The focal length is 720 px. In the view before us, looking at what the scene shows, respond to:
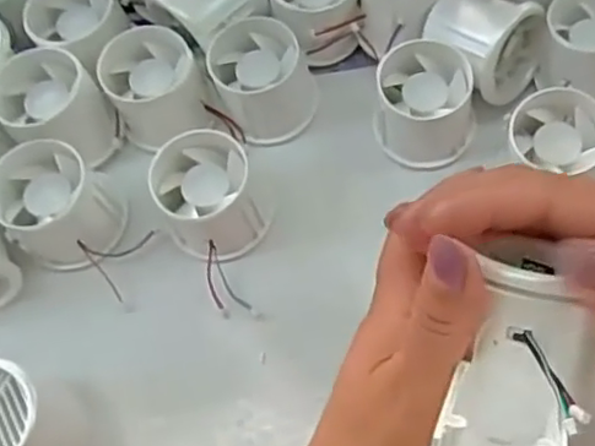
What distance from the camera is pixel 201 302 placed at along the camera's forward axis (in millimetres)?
393

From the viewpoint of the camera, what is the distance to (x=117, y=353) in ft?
1.286

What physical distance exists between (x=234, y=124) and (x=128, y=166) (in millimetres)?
67

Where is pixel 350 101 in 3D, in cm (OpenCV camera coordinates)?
(3.2, -7.3, 42.2)

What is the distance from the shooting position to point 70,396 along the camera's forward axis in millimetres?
387

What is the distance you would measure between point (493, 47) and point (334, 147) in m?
0.108

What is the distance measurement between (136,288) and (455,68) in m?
0.210

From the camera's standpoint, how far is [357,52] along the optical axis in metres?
0.438

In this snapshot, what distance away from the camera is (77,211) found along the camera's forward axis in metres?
0.381

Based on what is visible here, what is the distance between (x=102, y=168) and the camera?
431 mm

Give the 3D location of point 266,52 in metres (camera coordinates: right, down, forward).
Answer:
(-0.016, -0.097, 0.408)

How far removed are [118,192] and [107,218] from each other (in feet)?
0.099

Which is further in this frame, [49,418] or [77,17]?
[77,17]

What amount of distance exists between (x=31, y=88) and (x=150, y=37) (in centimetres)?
7.0

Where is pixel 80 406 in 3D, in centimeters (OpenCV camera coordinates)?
(-10.7, 9.2, 38.6)

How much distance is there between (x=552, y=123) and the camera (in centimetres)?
36.1

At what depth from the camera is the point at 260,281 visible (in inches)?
15.55

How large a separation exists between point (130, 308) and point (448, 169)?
188mm

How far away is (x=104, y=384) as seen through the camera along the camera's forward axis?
390 millimetres
